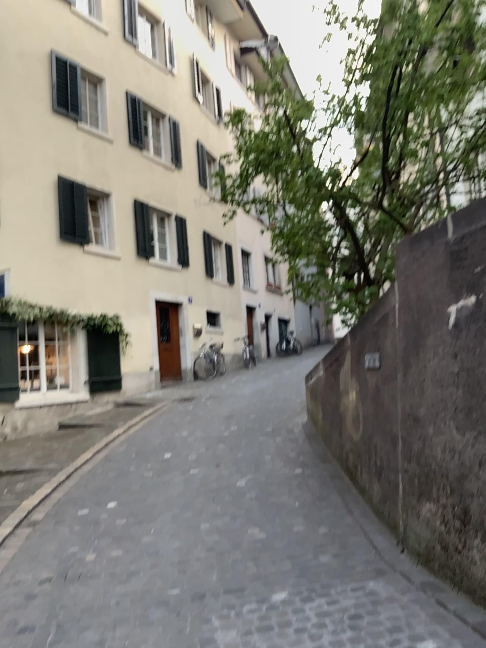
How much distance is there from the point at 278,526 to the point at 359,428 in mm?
1122

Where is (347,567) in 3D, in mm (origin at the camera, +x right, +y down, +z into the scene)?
(660, 1573, 3492)

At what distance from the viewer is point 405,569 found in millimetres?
3381

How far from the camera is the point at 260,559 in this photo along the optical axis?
12.2 ft

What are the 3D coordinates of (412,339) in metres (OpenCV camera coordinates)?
(1.13, 0.11, 3.63)

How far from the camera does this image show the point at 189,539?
4211 millimetres

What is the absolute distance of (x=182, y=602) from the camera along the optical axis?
127 inches

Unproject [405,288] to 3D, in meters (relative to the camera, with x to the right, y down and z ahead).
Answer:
(1.11, -0.23, 3.74)

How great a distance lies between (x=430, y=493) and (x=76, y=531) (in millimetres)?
2995

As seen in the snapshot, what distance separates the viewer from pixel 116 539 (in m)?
4.36

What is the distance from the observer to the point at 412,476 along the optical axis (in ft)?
11.6

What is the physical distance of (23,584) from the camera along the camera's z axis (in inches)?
146

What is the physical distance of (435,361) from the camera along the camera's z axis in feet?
11.0

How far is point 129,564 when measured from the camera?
386cm

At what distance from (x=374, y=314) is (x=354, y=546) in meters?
1.81
